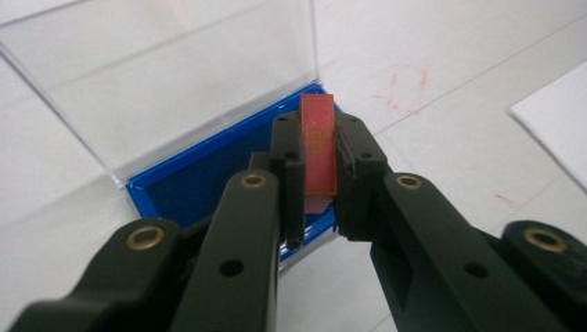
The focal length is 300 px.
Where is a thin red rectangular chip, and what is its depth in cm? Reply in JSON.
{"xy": [319, 147], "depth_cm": 10.5}
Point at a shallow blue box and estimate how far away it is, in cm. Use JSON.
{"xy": [209, 172], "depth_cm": 17.1}
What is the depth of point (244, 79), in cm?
21.6
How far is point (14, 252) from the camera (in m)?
0.159
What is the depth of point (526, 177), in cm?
20.4
